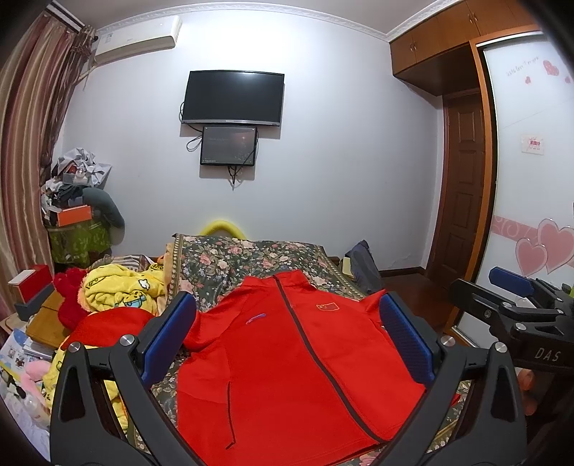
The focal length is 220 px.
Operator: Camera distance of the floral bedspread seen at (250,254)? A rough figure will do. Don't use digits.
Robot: Ninety-two centimetres
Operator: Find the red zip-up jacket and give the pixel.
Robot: (287,358)
